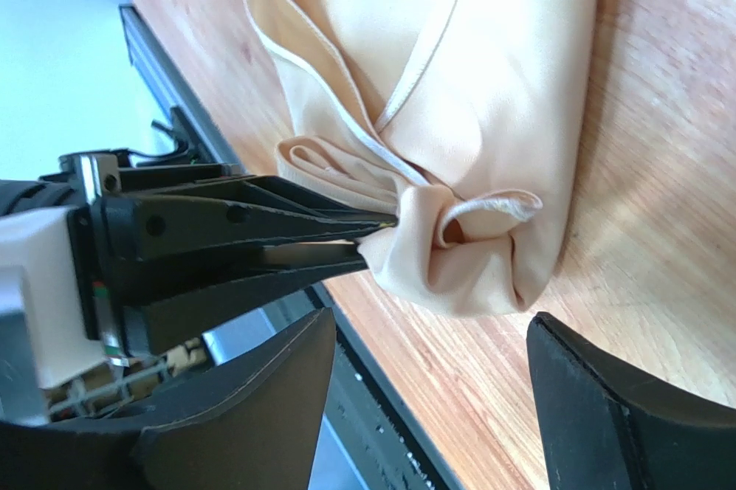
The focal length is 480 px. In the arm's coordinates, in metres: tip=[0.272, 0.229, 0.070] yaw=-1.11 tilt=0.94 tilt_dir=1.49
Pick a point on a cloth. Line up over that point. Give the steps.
Cloth: at (434, 85)
Going straight down, the gripper lands at: (532, 271)
Error right in the picture ≈ -0.061 m
Error up in the picture ≈ 0.061 m
Picture right, in the arm's axes = (cos(yaw), sin(yaw)) = (cos(-1.11), sin(-1.11)) = (0.445, -0.896)
Picture up, in the arm's axes = (-sin(yaw), cos(yaw)) = (0.896, 0.445)
Move = error right × picture right + error up × picture up = -0.061 × (0.445, -0.896) + 0.061 × (0.896, 0.445) = (0.028, 0.082) m
Target = tip + move = (0.272, 0.229) + (0.028, 0.082) = (0.300, 0.311) m
Distance to move = √(0.028² + 0.082²) = 0.087 m
Lined up before the move (within 0.02 m)? 0.087 ≥ 0.02, so no
